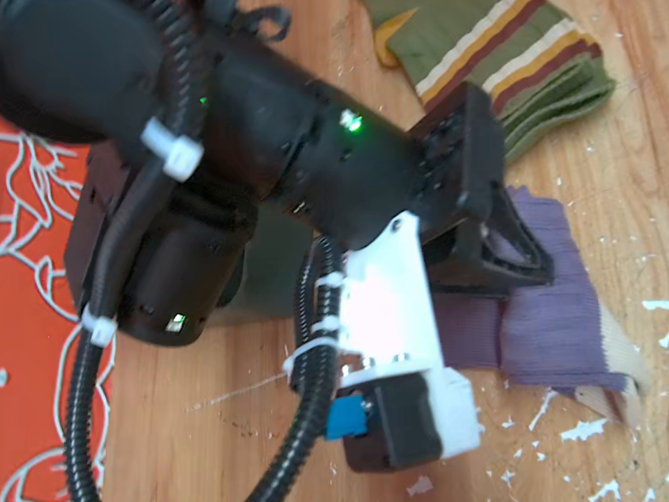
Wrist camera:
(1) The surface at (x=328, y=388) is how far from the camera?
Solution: Somewhere near 16.9 cm.
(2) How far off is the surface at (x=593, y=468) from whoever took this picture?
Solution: It's about 25.6 cm away.
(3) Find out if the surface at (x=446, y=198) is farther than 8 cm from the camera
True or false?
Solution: true
